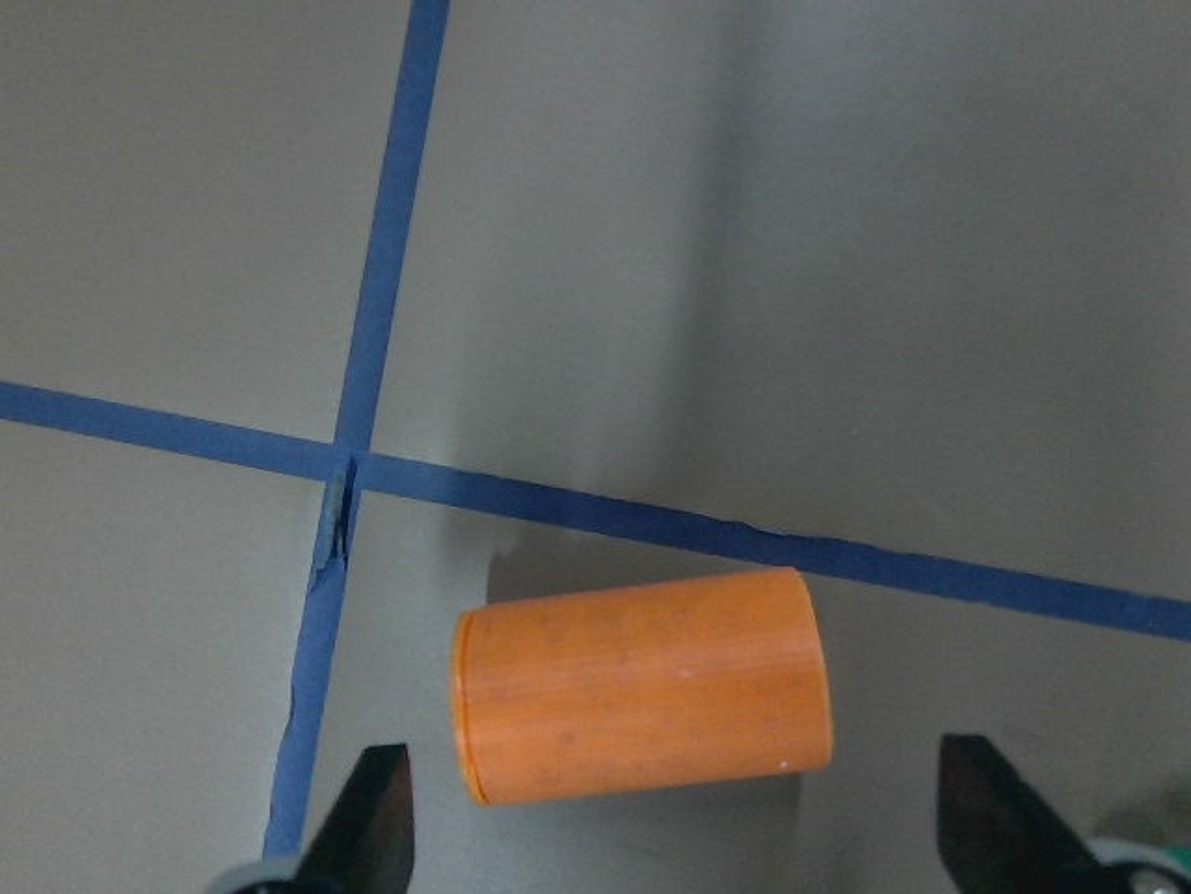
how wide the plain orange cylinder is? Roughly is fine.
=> 4 centimeters.
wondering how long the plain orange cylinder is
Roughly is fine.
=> 8 centimeters.
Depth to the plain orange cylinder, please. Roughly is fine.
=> 18 centimeters.
